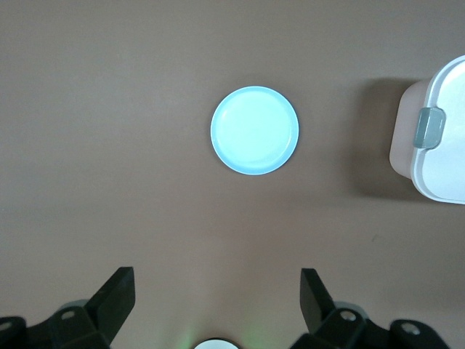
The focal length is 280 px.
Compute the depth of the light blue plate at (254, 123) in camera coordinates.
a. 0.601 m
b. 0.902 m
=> a
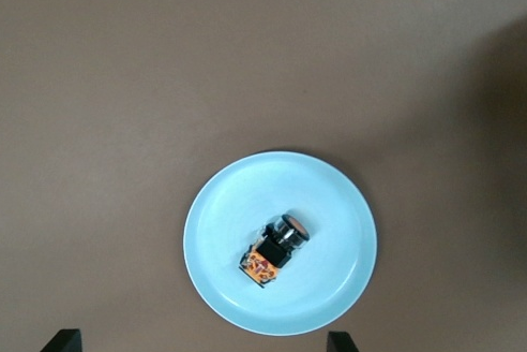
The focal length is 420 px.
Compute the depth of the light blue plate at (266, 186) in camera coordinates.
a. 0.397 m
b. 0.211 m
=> a
